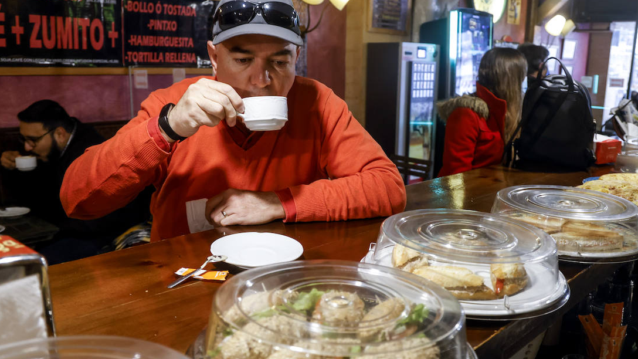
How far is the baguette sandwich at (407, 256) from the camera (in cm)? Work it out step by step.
Edge pixels: (392, 251), (428, 264)
True span across the line of sight ≈ 8.5 cm
Span in the image = √((428 − 392)² + (264 − 251)²) = 38 px
Focal length ≈ 530 px
Depth = focal length × true span ÷ span in the image = 530 × 8.5 ÷ 38 = 118.6 cm
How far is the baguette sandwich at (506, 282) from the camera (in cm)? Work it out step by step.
Edge pixels: (490, 277), (527, 277)
True span across the line of sight ≈ 8.0 cm
Span in the image = 527 − 490 = 37 px
Depth = focal length × true span ÷ span in the image = 530 × 8.0 ÷ 37 = 114.6 cm
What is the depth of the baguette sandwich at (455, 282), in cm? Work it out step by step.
Edge pixels: (413, 271), (497, 296)
True span across the line of sight ≈ 18.3 cm
Span in the image = √((497 − 413)² + (296 − 271)²) = 88 px
Depth = focal length × true span ÷ span in the image = 530 × 18.3 ÷ 88 = 110.2 cm
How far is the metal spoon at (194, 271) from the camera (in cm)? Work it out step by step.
Edge pixels: (167, 287), (225, 255)
True span across the line of sight ≈ 16.3 cm
Span in the image = √((225 − 167)² + (287 − 255)²) = 66 px
Depth = focal length × true span ÷ span in the image = 530 × 16.3 ÷ 66 = 130.9 cm
